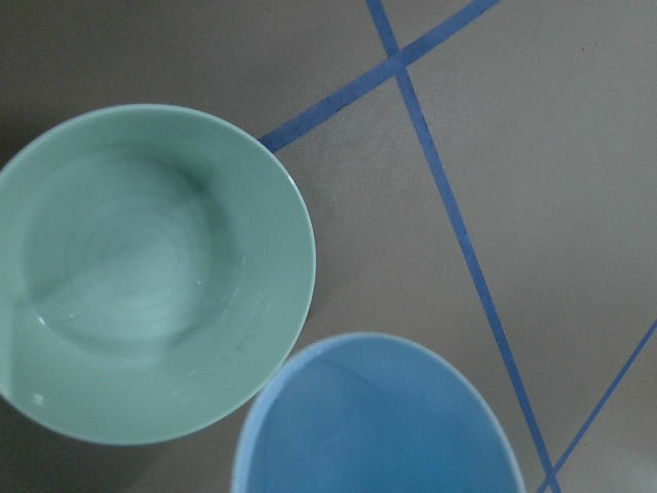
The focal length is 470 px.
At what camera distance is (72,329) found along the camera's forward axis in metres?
0.189

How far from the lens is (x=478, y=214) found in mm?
325

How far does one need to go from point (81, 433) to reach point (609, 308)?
17.97 inches

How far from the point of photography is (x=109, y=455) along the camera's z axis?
8.17 inches

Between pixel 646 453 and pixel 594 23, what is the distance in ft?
1.608

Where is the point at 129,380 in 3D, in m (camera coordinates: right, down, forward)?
(-0.081, 0.055, 0.192)

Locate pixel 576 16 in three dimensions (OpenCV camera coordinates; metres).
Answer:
(0.188, -0.173, 0.358)

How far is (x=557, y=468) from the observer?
44.0 centimetres

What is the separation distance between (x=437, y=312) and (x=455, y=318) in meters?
0.019

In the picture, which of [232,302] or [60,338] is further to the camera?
[232,302]

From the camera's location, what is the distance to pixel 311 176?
246 mm

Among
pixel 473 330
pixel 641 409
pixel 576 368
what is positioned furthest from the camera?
pixel 641 409

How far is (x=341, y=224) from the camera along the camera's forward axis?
0.261 m

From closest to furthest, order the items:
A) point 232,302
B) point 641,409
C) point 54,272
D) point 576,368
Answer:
point 54,272, point 232,302, point 576,368, point 641,409

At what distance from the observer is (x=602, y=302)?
0.442m

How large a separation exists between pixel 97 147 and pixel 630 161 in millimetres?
450

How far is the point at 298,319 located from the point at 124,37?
0.134m

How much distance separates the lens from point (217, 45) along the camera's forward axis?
210 millimetres

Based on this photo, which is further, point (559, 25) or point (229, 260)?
point (559, 25)

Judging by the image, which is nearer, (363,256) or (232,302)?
(232,302)

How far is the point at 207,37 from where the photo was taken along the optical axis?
207 millimetres

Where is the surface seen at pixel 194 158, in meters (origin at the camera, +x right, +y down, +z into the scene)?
(-0.054, -0.035, 0.192)

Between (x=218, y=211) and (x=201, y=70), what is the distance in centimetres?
6.2
